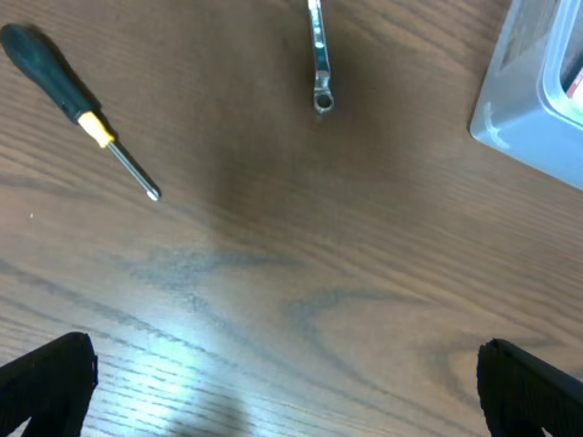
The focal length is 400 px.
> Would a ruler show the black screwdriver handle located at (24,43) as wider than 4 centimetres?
Nope
